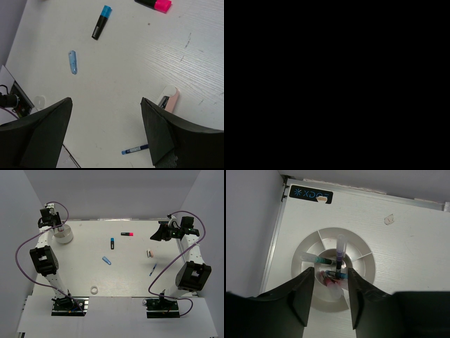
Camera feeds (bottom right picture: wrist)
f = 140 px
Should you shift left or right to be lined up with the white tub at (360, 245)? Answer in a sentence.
Measured against the claw, the white tub at (360, 245) lies right.
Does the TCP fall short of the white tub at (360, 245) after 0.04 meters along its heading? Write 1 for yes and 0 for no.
1
